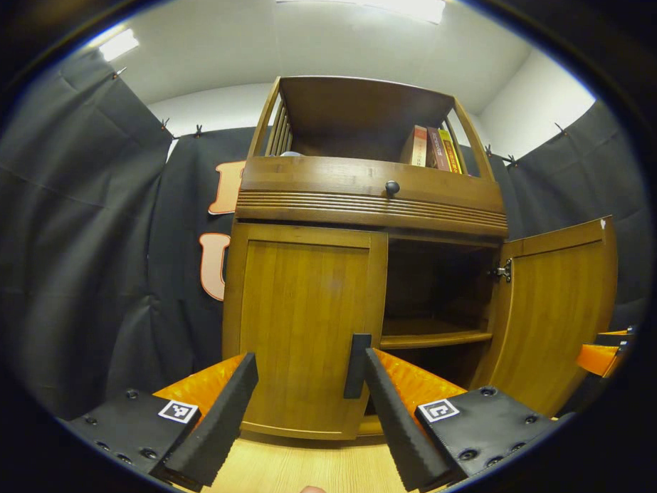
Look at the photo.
Please compare the spot at pixel column 491, row 313 and the spot at pixel column 235, row 171 and say which is nearer to the camera. Answer: It's the spot at pixel column 491, row 313.
How far into the scene is the black vertical handle at column 358, row 365, counting from the camera? Answer: Estimated at 0.333 meters.
how much deeper in the frame is the spot at pixel column 158, row 345 than the wooden shoe cabinet at column 366, row 196 Answer: Around 0.320 meters deeper.
Which is further into the scene, the spot at pixel column 282, row 358 or the spot at pixel column 151, row 355? Answer: Looks like the spot at pixel column 151, row 355.
From the camera, how far is the spot at pixel column 480, row 335? Answer: That's 0.360 meters.
